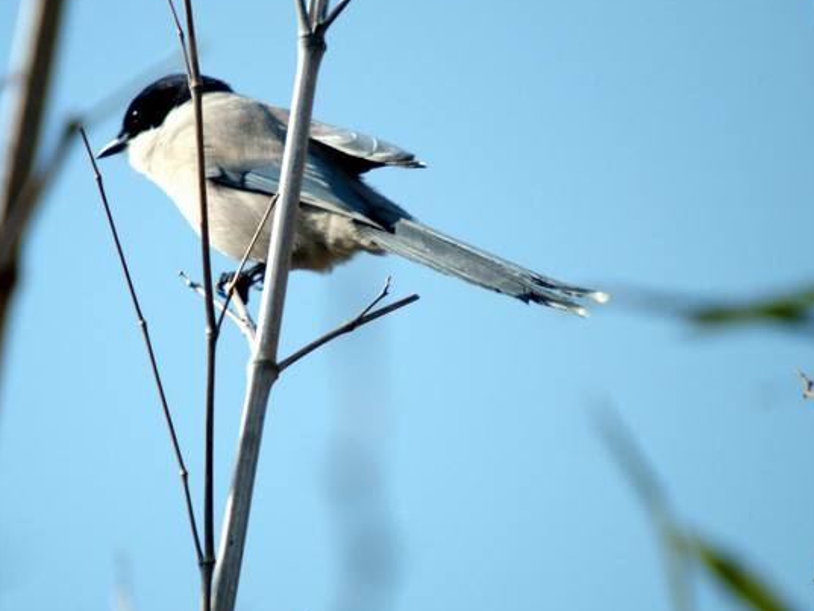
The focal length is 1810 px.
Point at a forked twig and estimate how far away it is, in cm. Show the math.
Pixel: (149, 347)
Endpoints: (85, 132), (203, 557)
Size in the image = √((203 - 85)² + (557 - 132)²) = 441 px
Physical size ≈ 27.3 cm
Depth = focal length × physical size / size in the image = 1810 × 27.3 / 441 = 112.0 cm
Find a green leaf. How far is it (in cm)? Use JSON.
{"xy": [770, 307], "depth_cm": 88.0}
